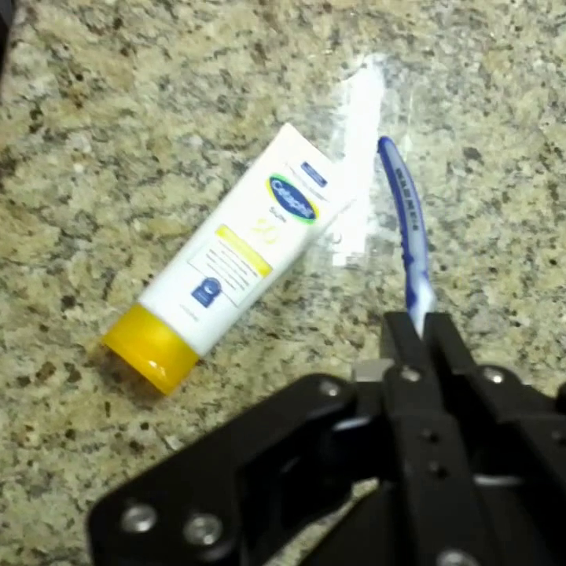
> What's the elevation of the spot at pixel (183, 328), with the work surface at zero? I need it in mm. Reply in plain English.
Its height is 31 millimeters.
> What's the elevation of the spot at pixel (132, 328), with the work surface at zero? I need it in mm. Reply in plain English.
Its height is 31 millimeters.
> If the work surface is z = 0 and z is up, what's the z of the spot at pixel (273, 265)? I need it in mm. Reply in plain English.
It's 18 millimeters up.
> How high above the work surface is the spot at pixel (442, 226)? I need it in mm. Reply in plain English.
Its height is 0 millimeters.
